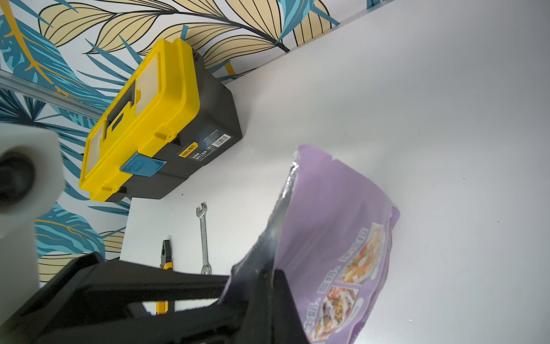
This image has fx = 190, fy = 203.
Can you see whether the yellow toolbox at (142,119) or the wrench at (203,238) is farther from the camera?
The wrench

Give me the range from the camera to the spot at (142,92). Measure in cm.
34.2 cm

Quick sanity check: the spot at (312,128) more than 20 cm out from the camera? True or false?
True

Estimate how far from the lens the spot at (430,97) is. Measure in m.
0.257 m

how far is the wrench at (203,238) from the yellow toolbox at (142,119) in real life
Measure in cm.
25.4 cm

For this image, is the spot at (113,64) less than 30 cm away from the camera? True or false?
False

